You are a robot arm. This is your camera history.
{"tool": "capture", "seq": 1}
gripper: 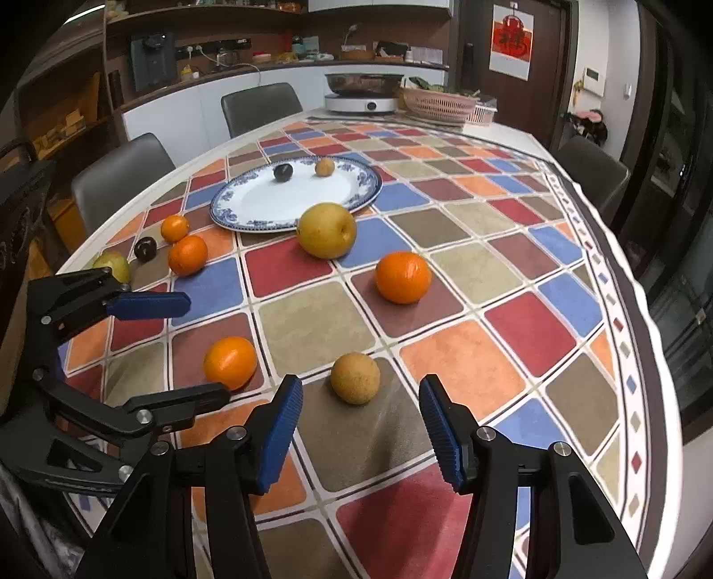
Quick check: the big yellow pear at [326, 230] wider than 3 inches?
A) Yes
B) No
B
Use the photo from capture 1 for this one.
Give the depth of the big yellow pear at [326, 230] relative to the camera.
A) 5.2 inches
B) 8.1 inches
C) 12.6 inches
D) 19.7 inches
B
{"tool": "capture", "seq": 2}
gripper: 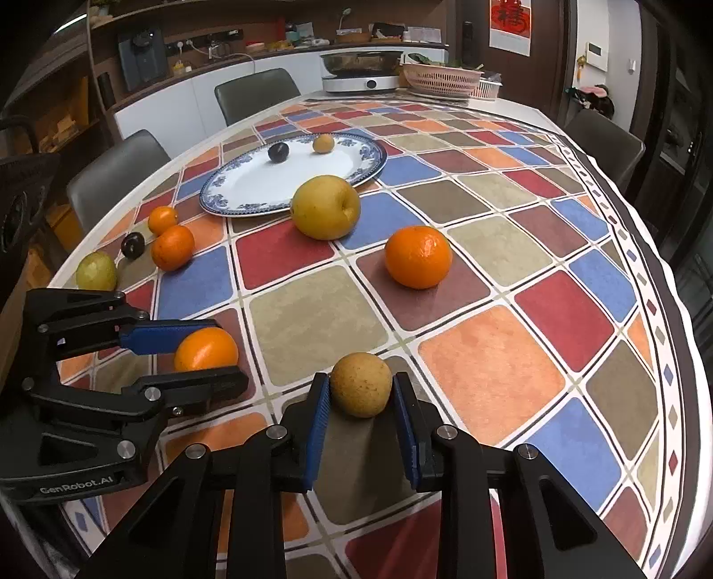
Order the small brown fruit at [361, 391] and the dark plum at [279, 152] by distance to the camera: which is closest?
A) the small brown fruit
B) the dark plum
A
